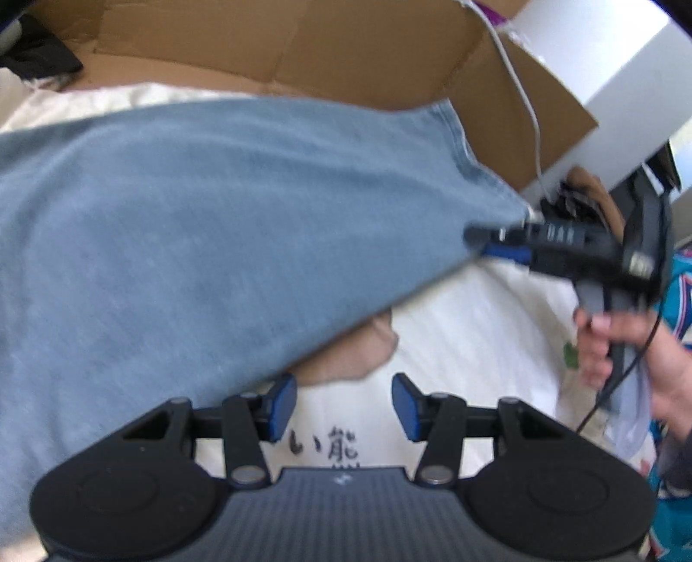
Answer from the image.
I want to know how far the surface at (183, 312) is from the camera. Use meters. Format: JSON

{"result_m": 0.159}

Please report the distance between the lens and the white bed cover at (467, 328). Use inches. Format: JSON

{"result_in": 10.7}

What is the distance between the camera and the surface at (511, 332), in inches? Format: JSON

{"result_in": 11.8}

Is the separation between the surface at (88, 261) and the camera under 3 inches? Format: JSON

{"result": false}

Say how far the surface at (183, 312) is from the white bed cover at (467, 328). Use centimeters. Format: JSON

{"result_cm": 22.7}

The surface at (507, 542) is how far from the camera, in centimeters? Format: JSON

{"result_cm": 3.9}

